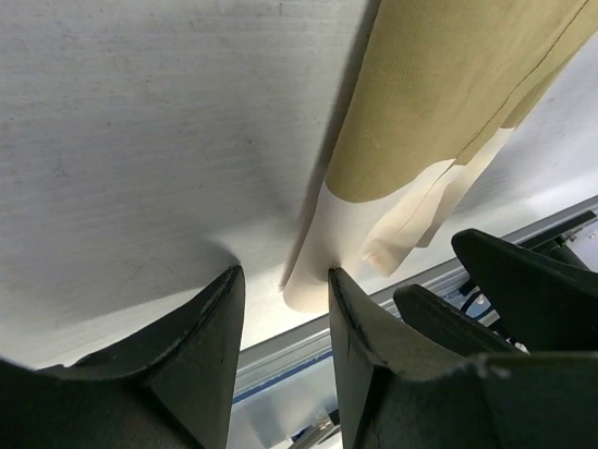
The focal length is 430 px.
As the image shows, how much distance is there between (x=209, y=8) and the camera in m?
0.071

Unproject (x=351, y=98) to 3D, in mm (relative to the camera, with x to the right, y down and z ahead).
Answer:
(13, -31, 107)

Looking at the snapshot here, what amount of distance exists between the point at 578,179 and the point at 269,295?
27.2 centimetres

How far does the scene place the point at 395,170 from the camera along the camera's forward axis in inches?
4.63

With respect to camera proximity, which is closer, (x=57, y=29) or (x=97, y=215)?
(x=57, y=29)

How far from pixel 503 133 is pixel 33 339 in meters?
0.157

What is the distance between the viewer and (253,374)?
27.8cm

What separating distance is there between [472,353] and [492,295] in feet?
0.180

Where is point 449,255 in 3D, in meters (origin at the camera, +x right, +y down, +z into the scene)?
(0.105, 0.022, 0.299)

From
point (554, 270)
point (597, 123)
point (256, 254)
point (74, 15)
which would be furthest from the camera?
point (597, 123)

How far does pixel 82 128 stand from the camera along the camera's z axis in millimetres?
76

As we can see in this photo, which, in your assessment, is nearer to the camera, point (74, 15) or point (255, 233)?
point (74, 15)

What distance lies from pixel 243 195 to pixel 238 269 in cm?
3.1

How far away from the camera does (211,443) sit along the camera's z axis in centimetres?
9.6

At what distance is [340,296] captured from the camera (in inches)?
4.39

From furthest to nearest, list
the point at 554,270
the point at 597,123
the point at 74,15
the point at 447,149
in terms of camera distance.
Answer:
the point at 597,123
the point at 554,270
the point at 447,149
the point at 74,15

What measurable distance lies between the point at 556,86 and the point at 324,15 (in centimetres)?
12.8

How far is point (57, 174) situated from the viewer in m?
0.082

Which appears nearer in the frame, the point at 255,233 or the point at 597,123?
the point at 255,233

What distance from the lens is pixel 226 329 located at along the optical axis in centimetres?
11.3

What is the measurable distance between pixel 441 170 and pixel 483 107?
0.082 ft

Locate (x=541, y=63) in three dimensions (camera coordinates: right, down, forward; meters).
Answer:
(0.067, -0.045, 0.117)

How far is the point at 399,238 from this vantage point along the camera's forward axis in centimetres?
16.8
